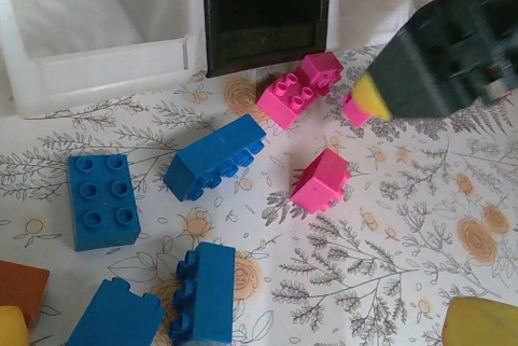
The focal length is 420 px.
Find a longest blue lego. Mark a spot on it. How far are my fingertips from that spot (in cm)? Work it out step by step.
Where the fingertips would meet: pixel (234, 323), depth ≈ 9.4 cm
Longest blue lego: pixel (218, 156), depth ≈ 24.7 cm
Forward = object depth − fingertip depth = 24.7 − 9.4 = 15.3 cm
Right of the fingertips ≈ -0.7 cm
Down from the fingertips ≈ -4.2 cm
Straight-line distance = √(forward² + right² + down²) = √(15.3² + (-0.7)² + (-4.2)²) = 15.9 cm
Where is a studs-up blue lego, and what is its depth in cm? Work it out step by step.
Location: (102, 199)
Opposite edges: (98, 155), (108, 247)
Size in the image = √((108 − 98)² + (247 − 155)²) = 93 px
Actual size ≈ 5.0 cm
Depth = focal length × actual size / size in the image = 420 × 5.0 / 93 = 22.6 cm
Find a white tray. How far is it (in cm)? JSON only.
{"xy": [94, 72], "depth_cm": 23.6}
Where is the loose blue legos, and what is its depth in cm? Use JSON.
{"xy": [110, 336], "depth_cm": 17.6}
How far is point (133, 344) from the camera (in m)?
0.18
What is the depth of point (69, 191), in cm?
23.0
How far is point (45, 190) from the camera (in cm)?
23.1
